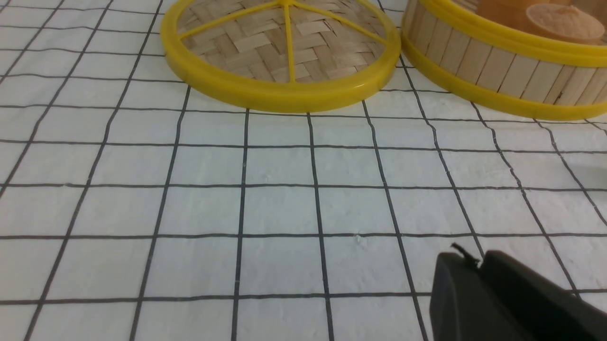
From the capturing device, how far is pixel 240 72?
349mm

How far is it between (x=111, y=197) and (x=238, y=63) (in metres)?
0.15

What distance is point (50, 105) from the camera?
0.32m

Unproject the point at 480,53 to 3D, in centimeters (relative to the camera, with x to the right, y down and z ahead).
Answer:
(14.2, -10.0, 35.1)

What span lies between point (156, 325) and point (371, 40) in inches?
11.91

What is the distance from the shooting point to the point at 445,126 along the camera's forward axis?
348 millimetres

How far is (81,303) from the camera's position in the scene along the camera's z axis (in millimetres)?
214

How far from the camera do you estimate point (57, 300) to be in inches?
8.44

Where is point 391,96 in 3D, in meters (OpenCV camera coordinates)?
(0.075, -0.069, 0.371)

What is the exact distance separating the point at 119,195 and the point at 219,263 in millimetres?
81

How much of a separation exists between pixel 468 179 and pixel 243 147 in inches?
6.37

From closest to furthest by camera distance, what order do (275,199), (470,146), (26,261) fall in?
(26,261) → (275,199) → (470,146)

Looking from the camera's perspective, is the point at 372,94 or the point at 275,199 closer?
the point at 275,199

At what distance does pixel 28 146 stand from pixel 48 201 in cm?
5.8

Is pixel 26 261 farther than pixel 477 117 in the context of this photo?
No

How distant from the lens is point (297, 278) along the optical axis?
0.24 metres

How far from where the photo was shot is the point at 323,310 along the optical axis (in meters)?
0.22

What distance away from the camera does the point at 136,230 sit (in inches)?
9.78

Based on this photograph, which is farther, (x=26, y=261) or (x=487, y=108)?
(x=487, y=108)

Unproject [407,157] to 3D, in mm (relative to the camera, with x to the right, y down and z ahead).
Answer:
(75, -14, 316)

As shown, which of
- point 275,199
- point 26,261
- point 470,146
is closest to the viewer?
point 26,261

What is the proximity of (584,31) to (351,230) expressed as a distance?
25.2 cm

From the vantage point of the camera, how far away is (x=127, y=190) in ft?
0.88
